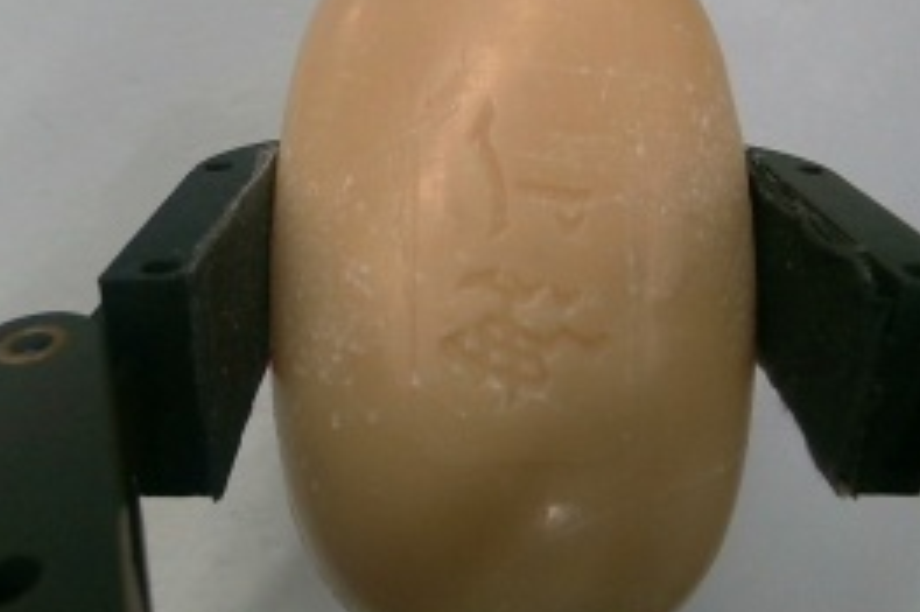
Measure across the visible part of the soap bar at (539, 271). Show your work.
Actual size ≈ 5.4 cm
Endpoints: (274, 271), (750, 271)
Apparent size = 750 - 274 = 476 px
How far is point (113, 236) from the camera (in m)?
0.156
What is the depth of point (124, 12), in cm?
16.6
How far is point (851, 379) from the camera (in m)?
0.075
